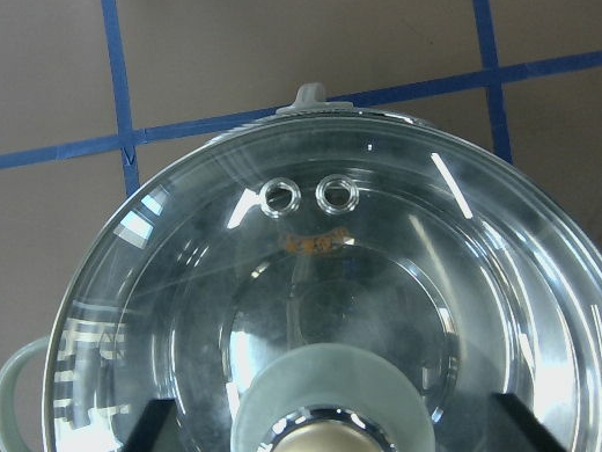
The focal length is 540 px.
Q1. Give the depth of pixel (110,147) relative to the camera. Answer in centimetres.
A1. about 36.0 cm

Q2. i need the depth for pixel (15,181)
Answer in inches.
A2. about 14.5 in

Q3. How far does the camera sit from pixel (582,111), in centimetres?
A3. about 33.1 cm

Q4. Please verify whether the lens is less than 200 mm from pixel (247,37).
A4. no

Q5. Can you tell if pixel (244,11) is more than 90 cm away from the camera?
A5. no

